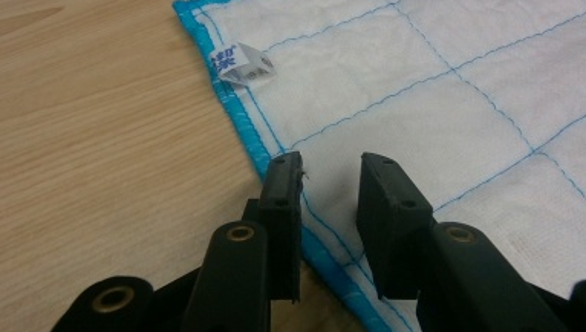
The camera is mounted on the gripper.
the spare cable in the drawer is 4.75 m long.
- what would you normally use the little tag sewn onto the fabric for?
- it's normally there to show things like the brand or care info.
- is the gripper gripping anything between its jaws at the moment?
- no, the jaws are open with nothing clamped between them.
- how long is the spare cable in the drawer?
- 4.75 m
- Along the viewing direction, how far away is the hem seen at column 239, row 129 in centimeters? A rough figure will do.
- ~13 cm
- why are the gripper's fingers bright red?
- they aren't red, the gripper's fingers are black.
